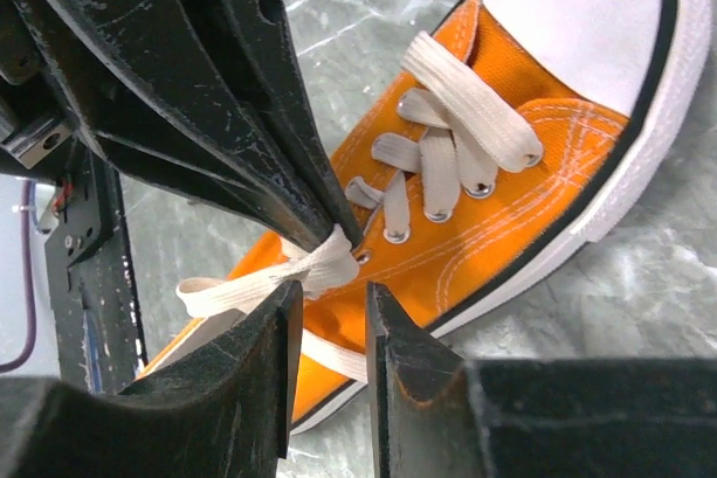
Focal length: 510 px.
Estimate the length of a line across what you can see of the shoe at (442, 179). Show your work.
True size ≈ 8.1 cm
Opposite edges: (371, 111), (544, 276)
Size in pixels = √((544 − 371)² + (276 − 111)²) = 239 px
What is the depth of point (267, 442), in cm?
10.1
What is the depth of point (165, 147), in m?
0.14
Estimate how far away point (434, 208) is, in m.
0.16
